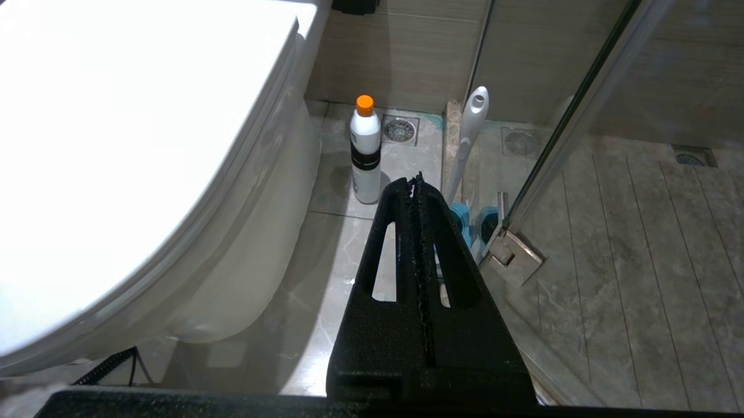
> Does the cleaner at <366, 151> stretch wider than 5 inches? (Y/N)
N.
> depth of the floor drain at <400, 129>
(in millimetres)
Roughly 1031 millimetres.
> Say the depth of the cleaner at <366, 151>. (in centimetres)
Roughly 74.7 centimetres.
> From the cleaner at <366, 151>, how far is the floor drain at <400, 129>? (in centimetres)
Roughly 31.6 centimetres.
